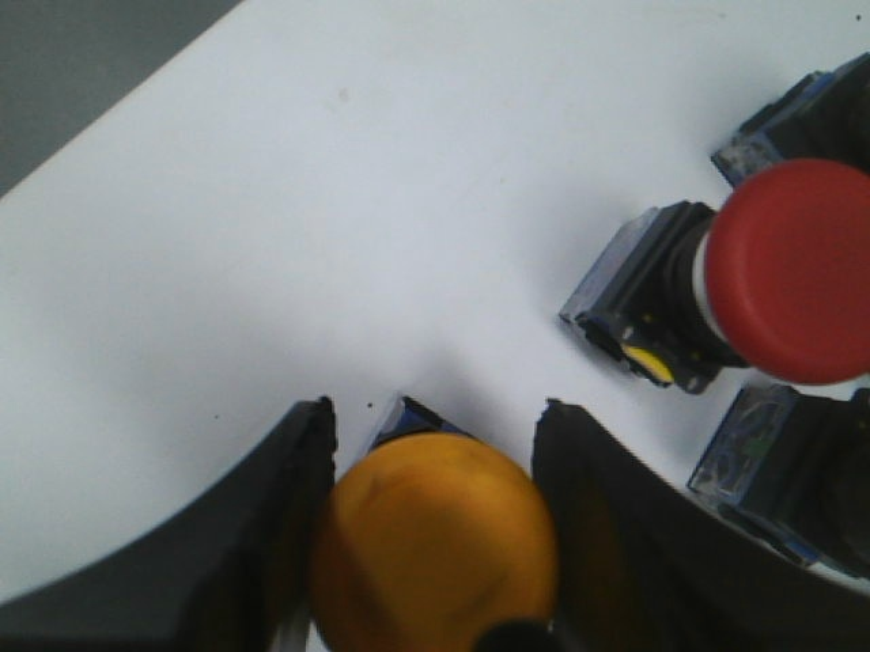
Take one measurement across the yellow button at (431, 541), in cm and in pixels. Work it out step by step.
Actual size ≈ 3.6 cm
Edges: (317, 541), (555, 541)
Size in the image = 555 - 317 = 238 px
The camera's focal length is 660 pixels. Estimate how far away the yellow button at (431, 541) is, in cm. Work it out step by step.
Depth = focal length * actual size / size in the image = 660 * 3.6 / 238 = 10.0 cm
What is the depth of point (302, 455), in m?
0.10
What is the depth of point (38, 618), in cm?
6.0
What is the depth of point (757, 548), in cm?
7.8
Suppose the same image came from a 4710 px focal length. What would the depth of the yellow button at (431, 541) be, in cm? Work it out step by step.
Depth = focal length * actual size / size in the image = 4710 * 3.6 / 238 = 71.2 cm
